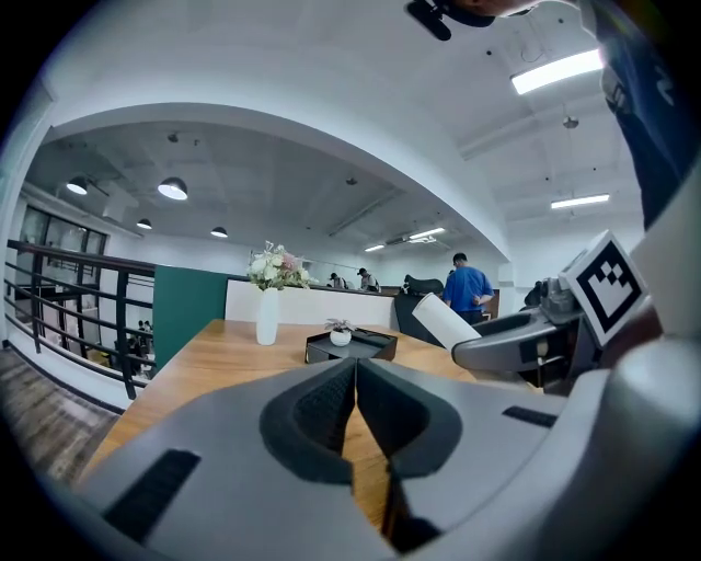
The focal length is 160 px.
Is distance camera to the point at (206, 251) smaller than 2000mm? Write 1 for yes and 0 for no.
0
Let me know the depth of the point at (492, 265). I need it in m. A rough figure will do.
It's roughly 3.80m from the lens.
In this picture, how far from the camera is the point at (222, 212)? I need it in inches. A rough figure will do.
Looks like 157in.
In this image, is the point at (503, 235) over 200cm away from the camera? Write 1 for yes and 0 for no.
1
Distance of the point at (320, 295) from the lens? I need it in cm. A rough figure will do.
Its depth is about 95cm.
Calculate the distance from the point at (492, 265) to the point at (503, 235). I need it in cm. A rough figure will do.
~99cm
